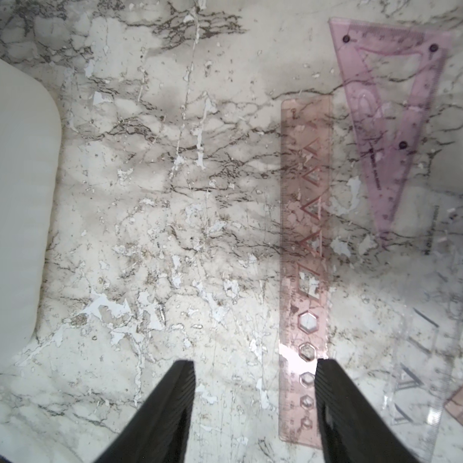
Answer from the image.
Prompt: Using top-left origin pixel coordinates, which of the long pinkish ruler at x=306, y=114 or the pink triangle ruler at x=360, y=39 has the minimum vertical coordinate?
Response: The pink triangle ruler

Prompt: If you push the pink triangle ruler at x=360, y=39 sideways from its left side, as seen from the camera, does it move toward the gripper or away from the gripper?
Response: Away from the gripper

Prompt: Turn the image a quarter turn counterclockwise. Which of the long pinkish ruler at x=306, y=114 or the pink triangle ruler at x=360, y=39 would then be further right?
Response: The long pinkish ruler

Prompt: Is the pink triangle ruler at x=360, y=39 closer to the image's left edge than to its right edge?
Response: No

